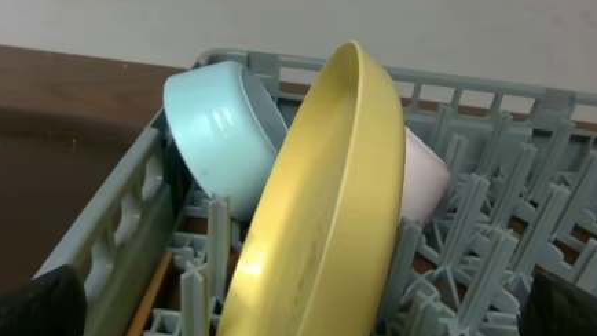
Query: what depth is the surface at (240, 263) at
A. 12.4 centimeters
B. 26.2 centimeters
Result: B
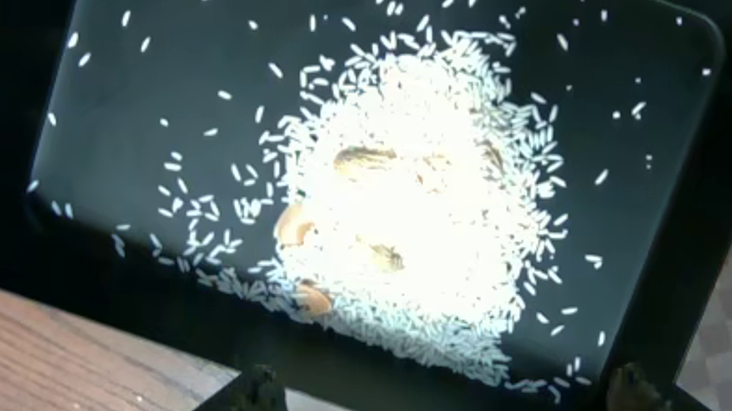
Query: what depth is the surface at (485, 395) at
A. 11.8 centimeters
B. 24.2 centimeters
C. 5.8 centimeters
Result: B
